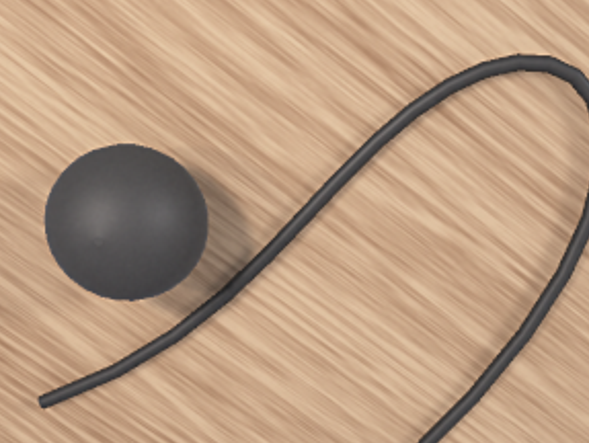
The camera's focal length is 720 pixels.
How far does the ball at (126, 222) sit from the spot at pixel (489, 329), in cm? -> approx. 14.9 cm
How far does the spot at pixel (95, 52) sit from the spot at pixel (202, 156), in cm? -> approx. 5.5 cm
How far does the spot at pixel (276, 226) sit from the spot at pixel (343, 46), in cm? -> approx. 7.5 cm
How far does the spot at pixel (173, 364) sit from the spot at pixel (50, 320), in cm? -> approx. 5.5 cm
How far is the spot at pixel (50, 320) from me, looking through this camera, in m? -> approx. 0.312 m
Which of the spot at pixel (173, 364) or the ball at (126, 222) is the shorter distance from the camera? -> the ball at (126, 222)
